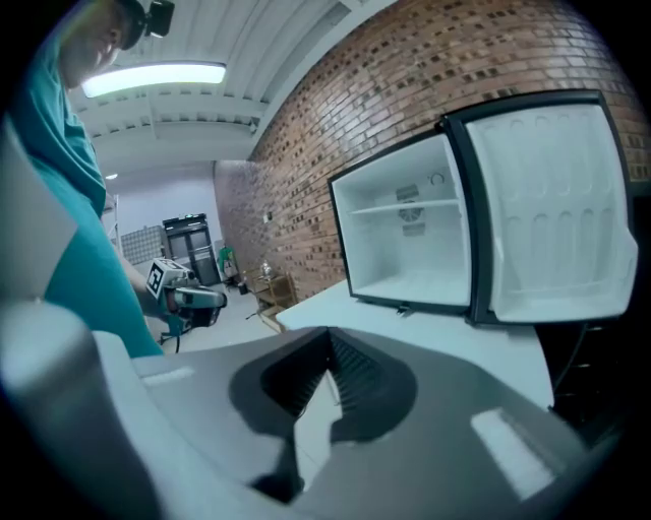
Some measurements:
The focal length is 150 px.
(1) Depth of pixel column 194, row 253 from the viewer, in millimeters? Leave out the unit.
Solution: 4575
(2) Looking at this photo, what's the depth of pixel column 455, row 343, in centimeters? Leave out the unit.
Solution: 24.3
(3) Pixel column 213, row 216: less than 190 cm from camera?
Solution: No.
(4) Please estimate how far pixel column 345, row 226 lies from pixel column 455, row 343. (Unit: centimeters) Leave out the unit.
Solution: 45.0
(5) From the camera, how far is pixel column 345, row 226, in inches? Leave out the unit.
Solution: 20.4
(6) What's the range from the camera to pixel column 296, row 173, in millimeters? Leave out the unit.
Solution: 1201
